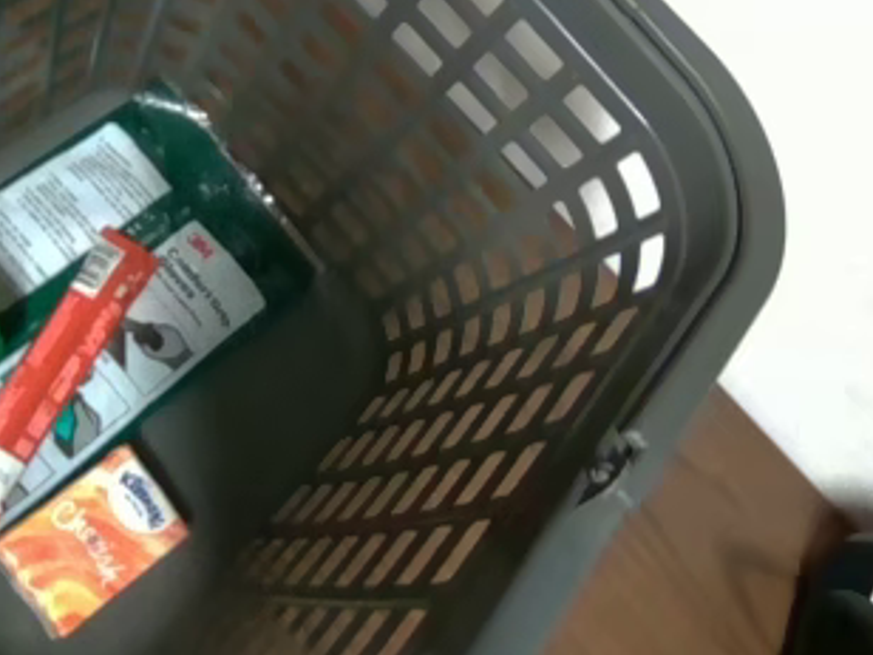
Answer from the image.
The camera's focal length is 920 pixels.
Question: If the robot collected items in top-down order as shown in the photo, which of the orange packet near (89, 534) or the green packet near (182, 231) would be collected later?
Answer: the orange packet

Question: Poking the orange packet near (89, 534) so it moves away from the image's vertical centre line: right or left side?
Answer: right

Question: Trimming the picture strip by strip from its bottom, does the red tube survive longer than the green packet near (182, 231)?
Answer: no

Question: If the camera swivels sideways, in which direction, left or right, does the red tube get centred before it is lost?
Answer: left

Question: Which way should I push the green packet near (182, 231) to get it closer to the red tube: right or left, from the camera's view?
Answer: left

Question: Of the right or left border of the picture, which does the green packet near (182, 231) sit away from?
Answer: right

